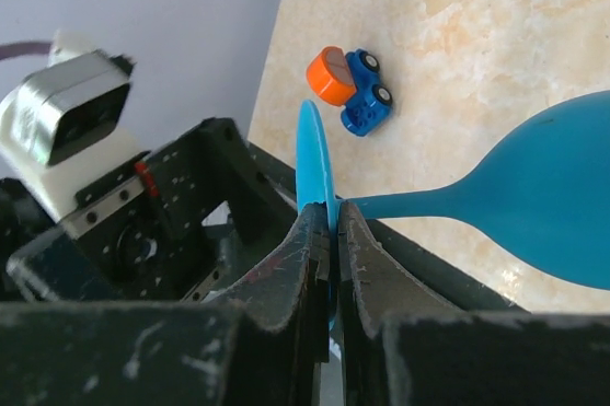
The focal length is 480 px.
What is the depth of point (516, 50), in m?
0.420
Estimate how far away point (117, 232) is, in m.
0.235
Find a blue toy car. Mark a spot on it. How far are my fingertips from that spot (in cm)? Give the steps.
Where the fingertips would meet: pixel (333, 212), depth ≈ 14.9 cm
Blue toy car: pixel (344, 78), depth ≈ 51.5 cm
Ahead = object depth - fingertip depth = 51.5 - 14.9 = 36.6 cm
Right of the fingertips ≈ 0.2 cm
Down from the fingertips ≈ -9.5 cm
Total distance = √(ahead² + right² + down²) = √(36.6² + 0.2² + (-9.5)²) = 37.8 cm
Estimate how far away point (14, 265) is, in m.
0.176
